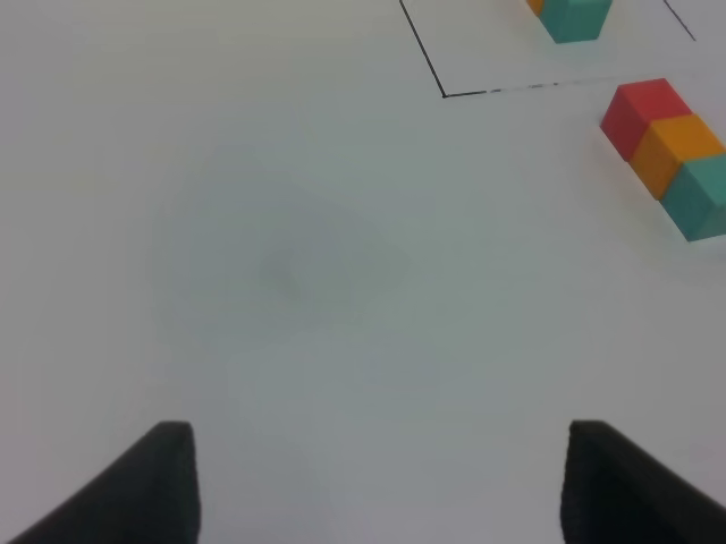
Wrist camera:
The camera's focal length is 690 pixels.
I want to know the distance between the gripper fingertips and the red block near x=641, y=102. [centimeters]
42.8 cm.
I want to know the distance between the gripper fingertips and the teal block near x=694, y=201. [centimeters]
38.5 cm.
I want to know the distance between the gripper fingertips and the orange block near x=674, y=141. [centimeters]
40.5 cm.
